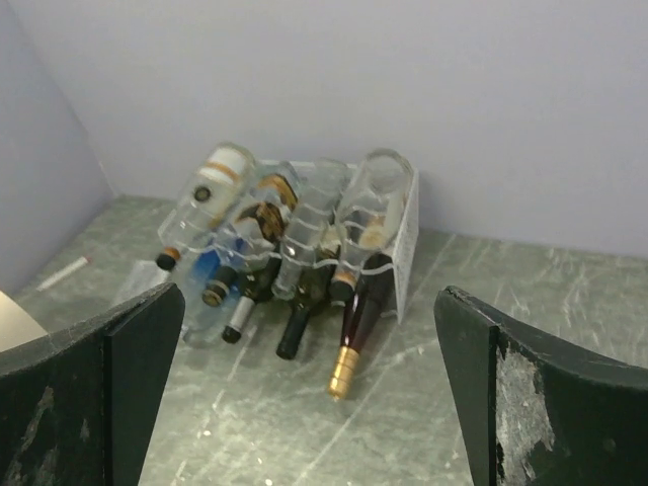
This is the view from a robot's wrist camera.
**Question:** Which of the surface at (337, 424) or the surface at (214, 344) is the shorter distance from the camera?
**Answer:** the surface at (337, 424)

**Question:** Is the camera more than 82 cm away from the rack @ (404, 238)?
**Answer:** nope

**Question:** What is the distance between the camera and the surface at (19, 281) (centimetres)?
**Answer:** 86.7 cm

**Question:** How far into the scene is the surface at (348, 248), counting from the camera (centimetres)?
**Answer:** 60.1 cm

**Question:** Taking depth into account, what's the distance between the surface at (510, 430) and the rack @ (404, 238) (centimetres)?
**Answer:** 54.5 cm

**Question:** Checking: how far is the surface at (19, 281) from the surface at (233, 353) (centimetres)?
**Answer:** 51.3 cm

